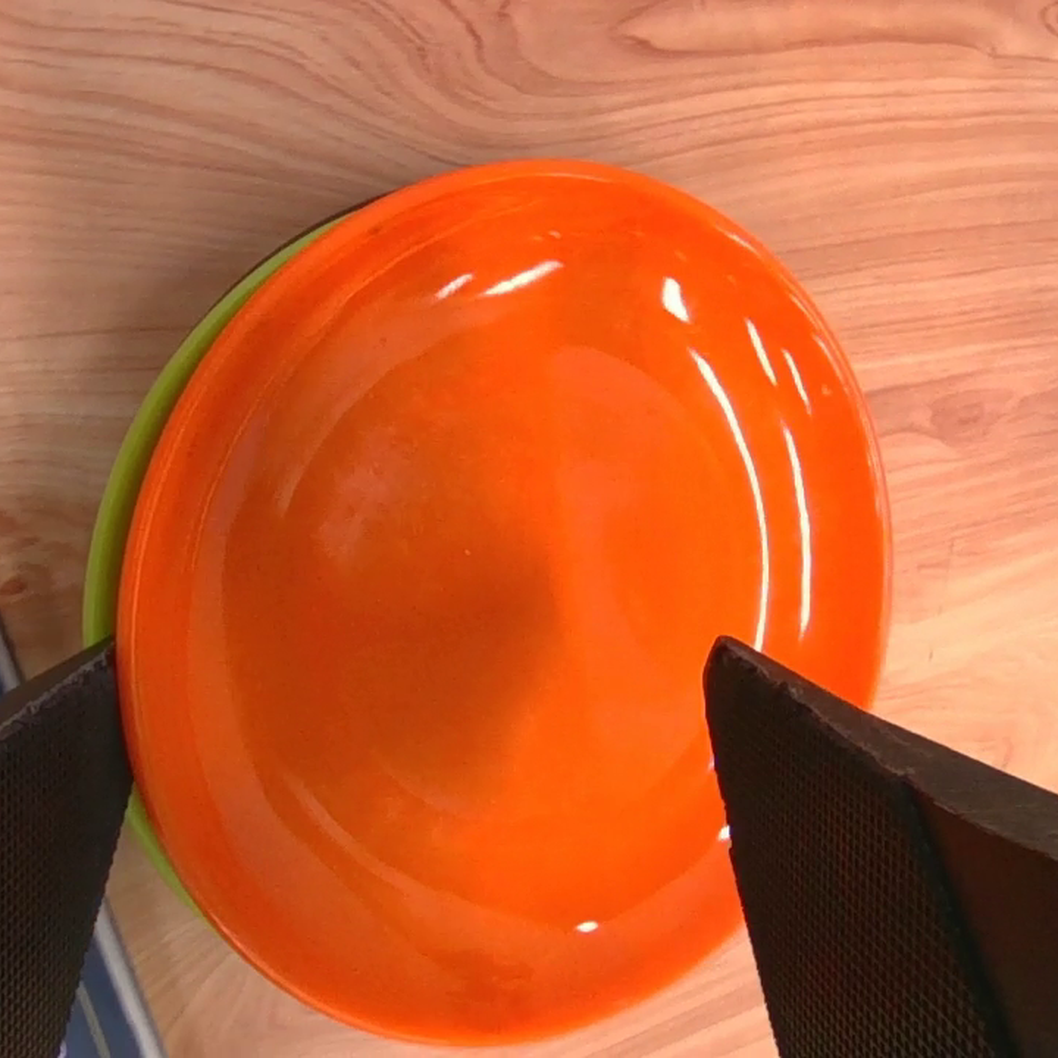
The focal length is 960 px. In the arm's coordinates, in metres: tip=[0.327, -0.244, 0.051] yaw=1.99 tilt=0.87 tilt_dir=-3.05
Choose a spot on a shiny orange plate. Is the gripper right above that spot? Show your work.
Shiny orange plate: at (492, 597)
Going straight down, the gripper lands at: (397, 645)
Gap right in the image ~ 0.018 m
Gap up in the image ~ 0.007 m
Image right, in the arm's axes = (cos(yaw), sin(yaw)) = (cos(1.99), sin(1.99)) = (-0.407, 0.913)
Image up, in the arm's axes = (-sin(yaw), cos(yaw)) = (-0.913, -0.407)
Move = gap right * image right + gap up * image up = 0.018 * (-0.407, 0.913) + 0.007 * (-0.913, -0.407) = (-0.014, 0.014) m
Goal = tip + move = (0.327, -0.244) + (-0.014, 0.014) = (0.313, -0.230) m
Distance to move = sqrt((-0.014)**2 + 0.014**2) = 0.01980 m
Lined up (within 0.02 m)? 0.01980 < 0.02, so yes
